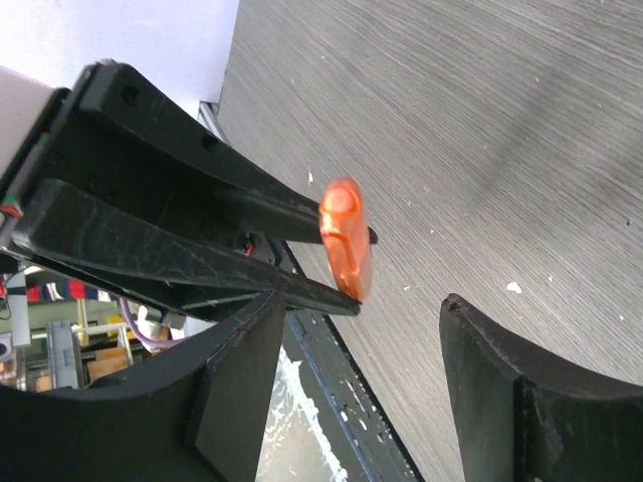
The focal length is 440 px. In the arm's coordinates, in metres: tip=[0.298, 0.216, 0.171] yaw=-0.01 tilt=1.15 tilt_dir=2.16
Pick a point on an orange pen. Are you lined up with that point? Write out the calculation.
Orange pen: pixel (345, 231)
Where the gripper would land if lowered vertically: (580, 273)
Gap right in the image ≈ 0.006 m, after correcting for the viewing angle (in raw pixels, the point is left of the landing spot)
Gap up in the image ≈ 0.023 m
Image right, in the arm's axes = (cos(yaw), sin(yaw)) = (cos(-0.01), sin(-0.01)) = (1.000, -0.010)
Image up, in the arm's axes = (-sin(yaw), cos(yaw)) = (0.010, 1.000)
Move = gap right * image right + gap up * image up = 0.006 * (1.000, -0.010) + 0.023 * (0.010, 1.000) = (0.006, 0.023) m
Target = tip + move = (0.298, 0.216) + (0.006, 0.023) = (0.304, 0.239) m
Length of the move = sqrt(0.006^2 + 0.023^2) = 0.024 m
Lined up (within 0.02 m)? 0.024 >= 0.02, so no
